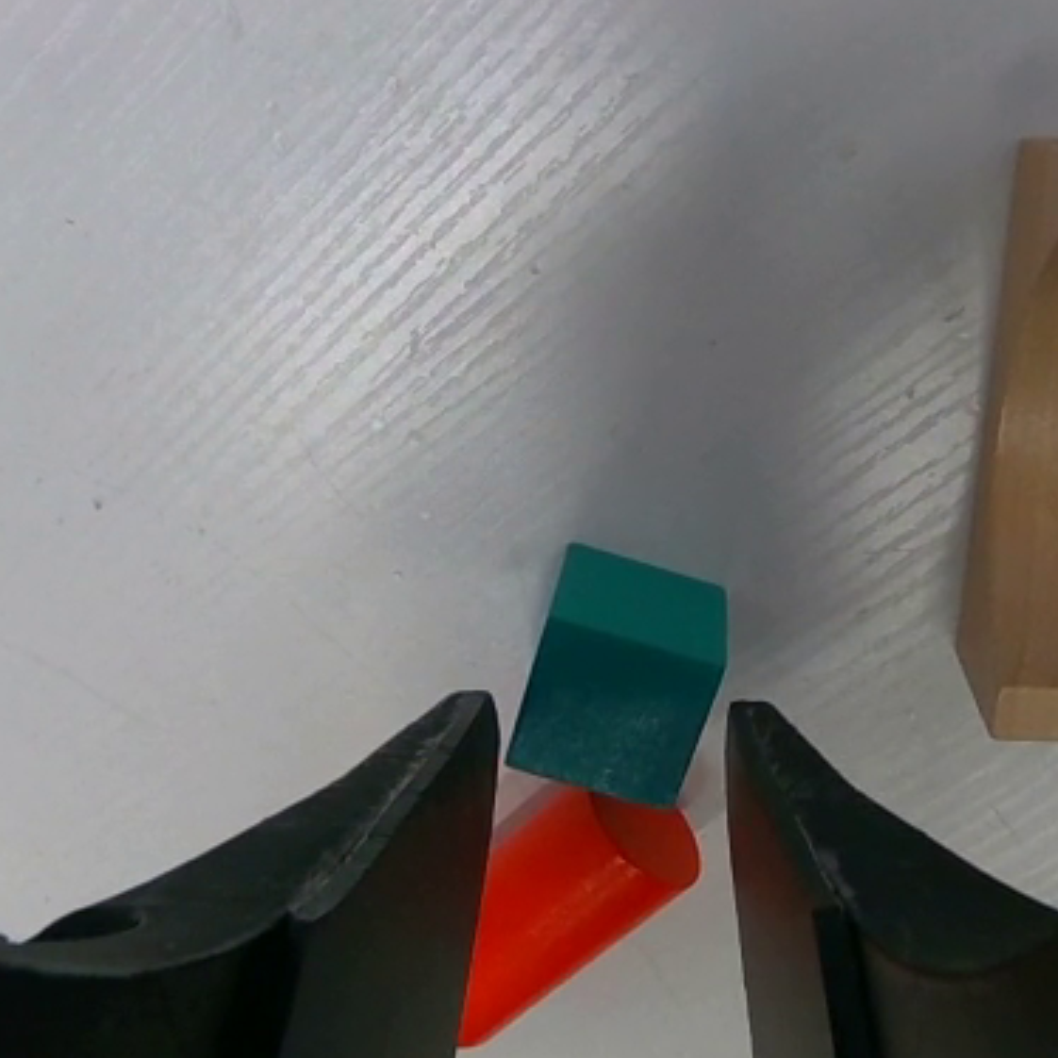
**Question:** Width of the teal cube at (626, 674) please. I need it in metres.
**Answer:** 0.024

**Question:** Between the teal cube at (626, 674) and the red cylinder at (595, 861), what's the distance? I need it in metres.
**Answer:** 0.034

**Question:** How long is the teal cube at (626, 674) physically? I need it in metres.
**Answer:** 0.034

